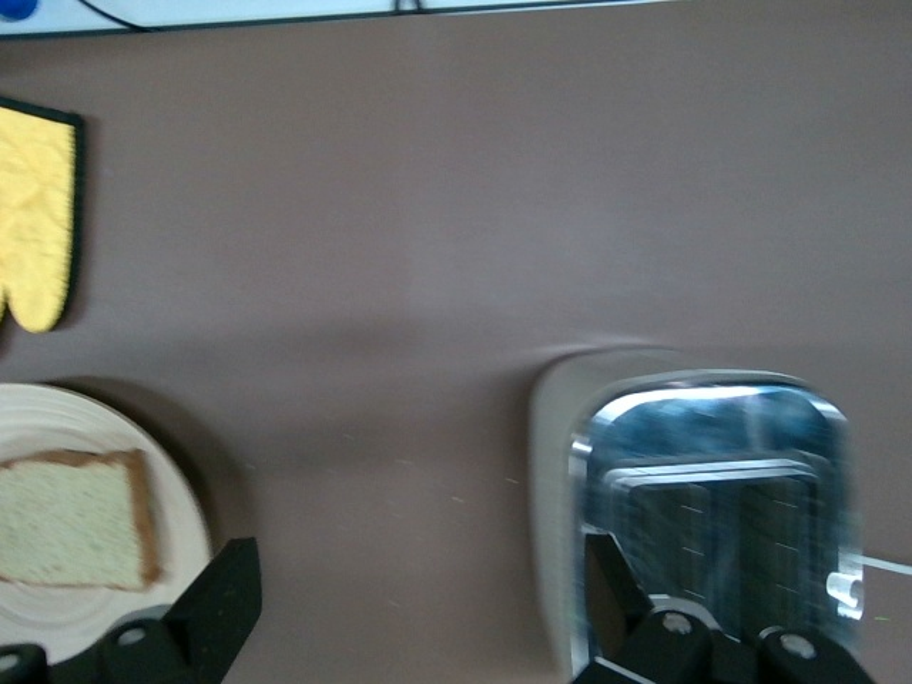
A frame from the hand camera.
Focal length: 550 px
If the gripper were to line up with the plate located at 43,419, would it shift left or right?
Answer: Left
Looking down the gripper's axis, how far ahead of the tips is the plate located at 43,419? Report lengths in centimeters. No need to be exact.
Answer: Approx. 28 cm
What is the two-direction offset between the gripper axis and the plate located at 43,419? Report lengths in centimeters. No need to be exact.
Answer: Left 32 cm; down 3 cm
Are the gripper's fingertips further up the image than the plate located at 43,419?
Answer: No
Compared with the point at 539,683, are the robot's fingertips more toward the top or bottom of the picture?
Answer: Top
